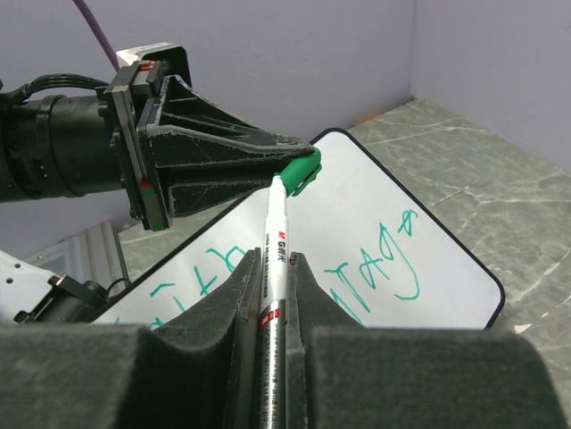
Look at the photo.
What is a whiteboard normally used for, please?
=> Writing and drawing with erasable markers.
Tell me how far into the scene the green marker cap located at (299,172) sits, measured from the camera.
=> 19.9 cm
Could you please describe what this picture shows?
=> A gripper holds a white marker upright while another black robotic gripper reaches to its green end, with a whiteboard bearing green writing lying behind them on a grey marbled surface.
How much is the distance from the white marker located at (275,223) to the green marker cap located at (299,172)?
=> 5.1 cm
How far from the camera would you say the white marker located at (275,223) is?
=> 15.6 cm
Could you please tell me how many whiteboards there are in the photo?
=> There is one whiteboard.
